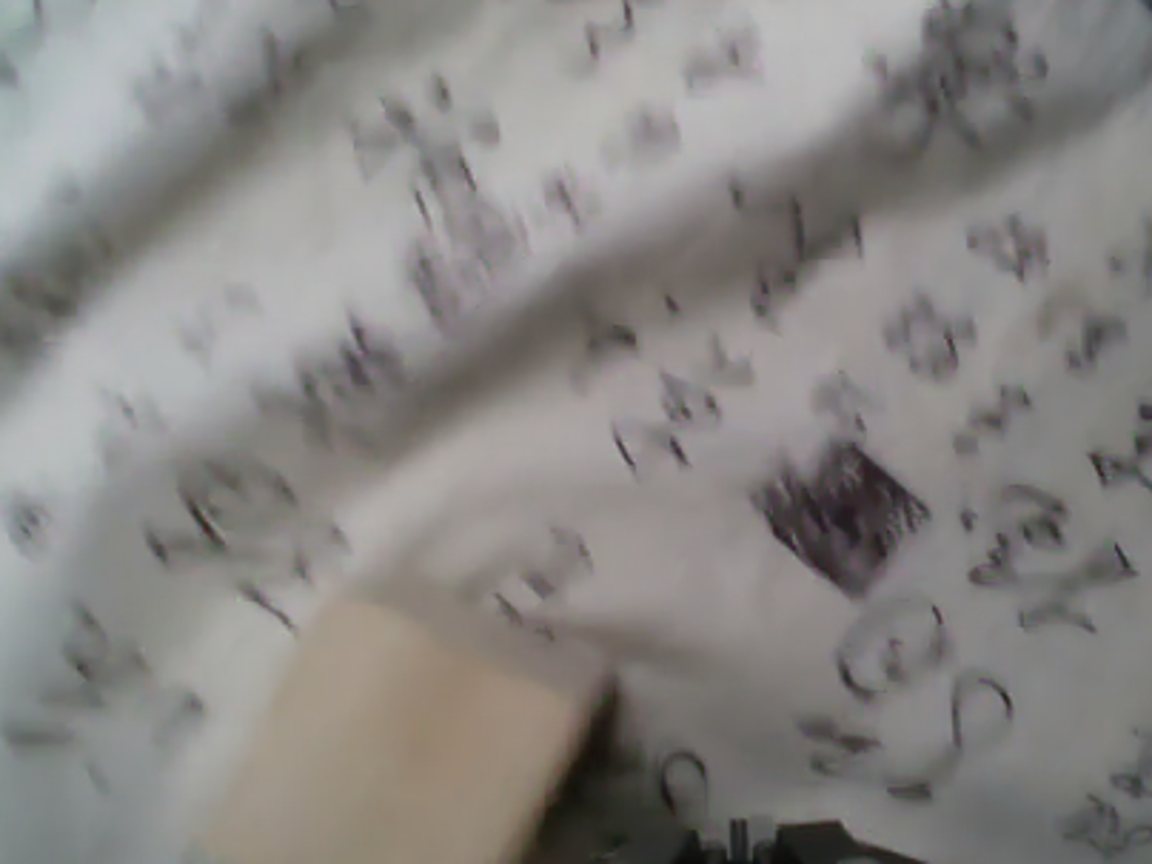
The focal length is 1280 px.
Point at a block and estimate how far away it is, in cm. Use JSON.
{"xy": [394, 771], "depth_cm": 25.7}
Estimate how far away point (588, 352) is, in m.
0.314
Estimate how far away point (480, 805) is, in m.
0.258
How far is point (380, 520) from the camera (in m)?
0.311
